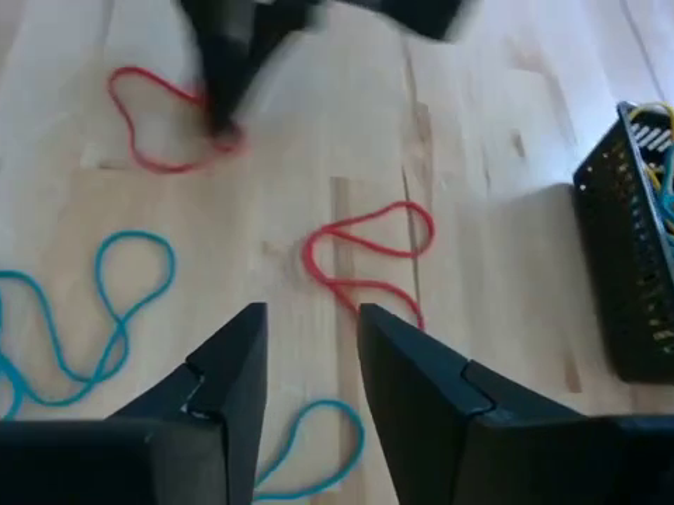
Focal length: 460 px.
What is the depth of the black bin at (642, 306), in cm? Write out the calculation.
True span ≈ 13.7 cm
Edge pixels: (612, 125), (671, 383)
Span in the image = √((671 − 612)² + (383 − 125)²) = 265 px
Depth = focal length × true span / span in the image = 460 × 13.7 / 265 = 23.8 cm
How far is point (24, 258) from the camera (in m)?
0.201
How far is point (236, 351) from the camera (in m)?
0.078
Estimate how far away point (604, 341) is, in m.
0.247
